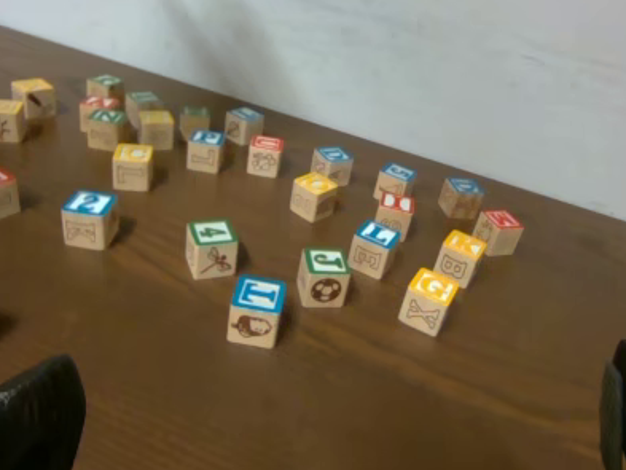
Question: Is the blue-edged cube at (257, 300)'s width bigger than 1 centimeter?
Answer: yes

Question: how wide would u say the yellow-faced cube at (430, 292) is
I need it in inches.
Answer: 1.2 inches

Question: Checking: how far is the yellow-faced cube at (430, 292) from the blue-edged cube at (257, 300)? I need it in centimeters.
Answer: 12.1 centimeters

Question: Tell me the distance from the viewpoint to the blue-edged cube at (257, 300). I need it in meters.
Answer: 0.315 meters

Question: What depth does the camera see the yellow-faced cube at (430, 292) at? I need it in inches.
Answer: 14.1 inches

